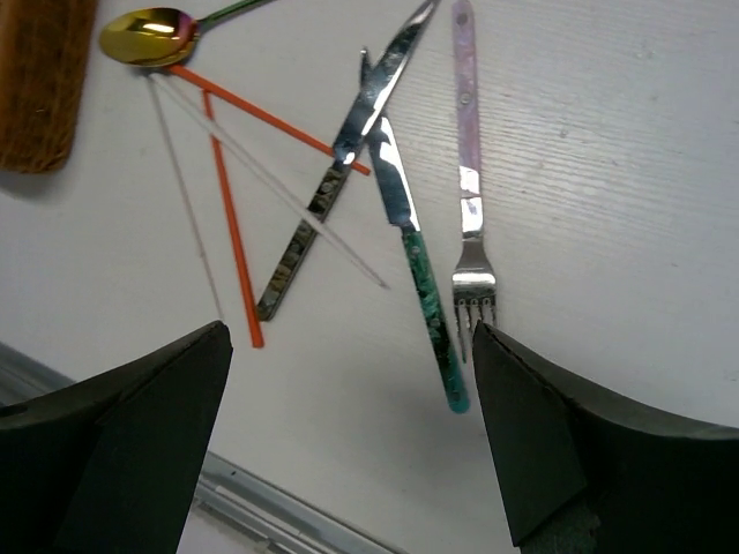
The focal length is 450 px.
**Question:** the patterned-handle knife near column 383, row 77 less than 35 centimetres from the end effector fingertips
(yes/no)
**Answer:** yes

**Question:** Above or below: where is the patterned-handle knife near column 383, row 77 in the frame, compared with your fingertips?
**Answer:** above

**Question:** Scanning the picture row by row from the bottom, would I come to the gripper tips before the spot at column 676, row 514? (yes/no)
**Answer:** no

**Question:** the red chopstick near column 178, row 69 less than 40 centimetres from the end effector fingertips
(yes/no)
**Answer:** yes

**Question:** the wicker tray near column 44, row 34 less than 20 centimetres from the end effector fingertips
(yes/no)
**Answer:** no

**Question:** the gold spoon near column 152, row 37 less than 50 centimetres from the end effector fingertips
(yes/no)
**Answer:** yes

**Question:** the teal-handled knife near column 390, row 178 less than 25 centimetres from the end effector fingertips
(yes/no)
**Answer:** yes

